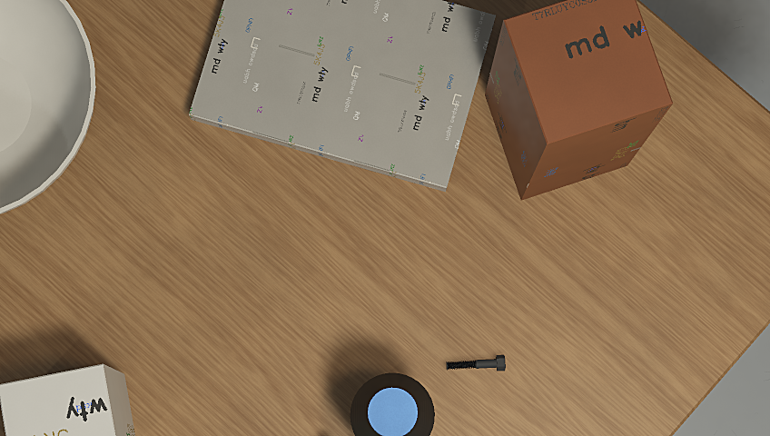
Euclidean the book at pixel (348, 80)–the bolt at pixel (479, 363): 0.21 metres.
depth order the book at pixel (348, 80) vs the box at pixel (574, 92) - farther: The book.
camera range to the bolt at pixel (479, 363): 1.22 metres.
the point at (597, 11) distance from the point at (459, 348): 0.28 metres.
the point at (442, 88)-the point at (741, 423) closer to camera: The point at (442, 88).
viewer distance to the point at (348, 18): 1.25 metres.
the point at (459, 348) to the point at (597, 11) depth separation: 0.17 metres.
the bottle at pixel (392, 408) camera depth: 1.10 metres.
